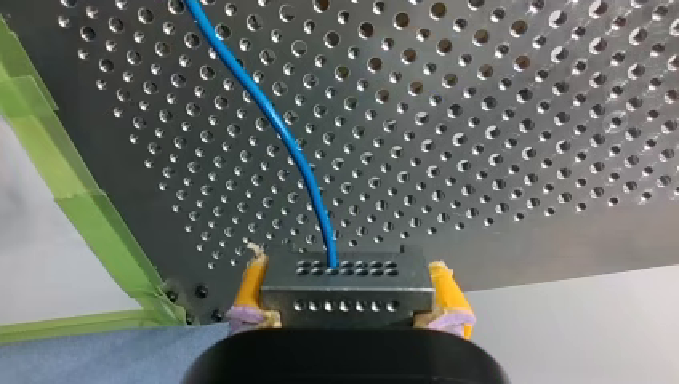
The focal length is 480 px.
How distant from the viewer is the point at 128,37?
0.286 metres

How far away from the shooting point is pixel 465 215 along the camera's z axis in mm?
341

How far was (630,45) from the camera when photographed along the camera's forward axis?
26.3 centimetres

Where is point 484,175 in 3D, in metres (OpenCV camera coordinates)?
(0.096, -0.020, 0.323)

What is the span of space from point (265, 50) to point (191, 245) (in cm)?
17.5

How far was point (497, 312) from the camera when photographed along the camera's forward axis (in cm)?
40.9

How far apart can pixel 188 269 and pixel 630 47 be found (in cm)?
34.5

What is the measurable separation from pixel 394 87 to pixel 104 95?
0.185 metres

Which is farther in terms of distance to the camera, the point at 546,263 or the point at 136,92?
the point at 546,263

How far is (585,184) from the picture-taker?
31.9 cm

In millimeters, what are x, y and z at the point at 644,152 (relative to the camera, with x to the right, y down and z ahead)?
(188, -33, 301)

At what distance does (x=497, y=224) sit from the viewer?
34.4 centimetres

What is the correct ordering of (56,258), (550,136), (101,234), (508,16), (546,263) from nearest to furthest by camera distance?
1. (508,16)
2. (550,136)
3. (546,263)
4. (101,234)
5. (56,258)

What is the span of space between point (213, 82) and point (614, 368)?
417 mm

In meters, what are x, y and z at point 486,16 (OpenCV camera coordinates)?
(0.078, -0.102, 0.262)

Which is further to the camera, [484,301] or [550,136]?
[484,301]

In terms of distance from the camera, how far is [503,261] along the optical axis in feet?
1.195

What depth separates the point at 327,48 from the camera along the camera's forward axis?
10.97 inches

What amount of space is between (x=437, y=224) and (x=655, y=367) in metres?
0.259

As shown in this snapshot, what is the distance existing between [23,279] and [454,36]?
1.369 feet

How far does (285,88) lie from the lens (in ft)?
0.976

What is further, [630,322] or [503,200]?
[630,322]

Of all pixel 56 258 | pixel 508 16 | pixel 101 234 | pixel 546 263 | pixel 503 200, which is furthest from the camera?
pixel 56 258
